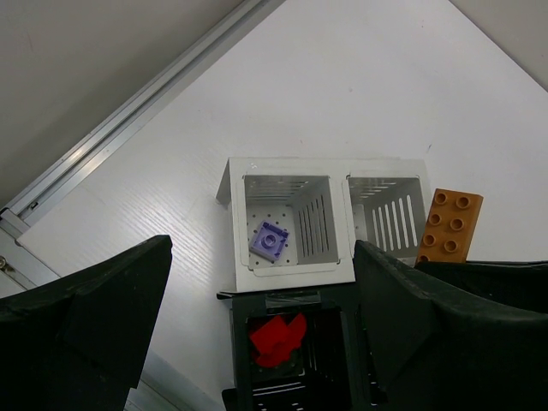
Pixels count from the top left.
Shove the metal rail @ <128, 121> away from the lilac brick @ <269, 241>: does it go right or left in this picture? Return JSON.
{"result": "left"}
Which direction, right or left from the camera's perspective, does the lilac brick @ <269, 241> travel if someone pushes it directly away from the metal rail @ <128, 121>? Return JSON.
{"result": "right"}
